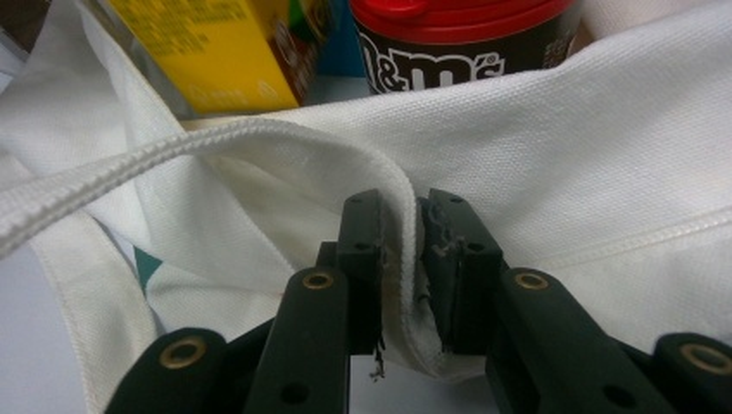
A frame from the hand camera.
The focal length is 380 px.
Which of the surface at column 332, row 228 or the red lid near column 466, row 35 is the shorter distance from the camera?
the red lid near column 466, row 35
